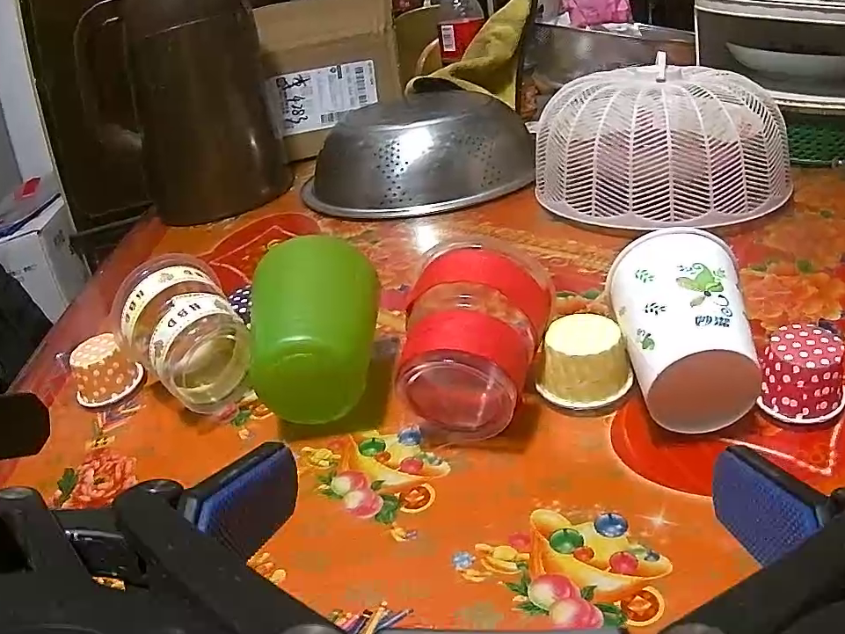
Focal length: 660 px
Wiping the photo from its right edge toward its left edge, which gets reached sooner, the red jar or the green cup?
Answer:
the red jar
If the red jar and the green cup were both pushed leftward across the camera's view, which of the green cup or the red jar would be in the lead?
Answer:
the green cup
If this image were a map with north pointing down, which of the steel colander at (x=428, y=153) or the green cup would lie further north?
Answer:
the green cup
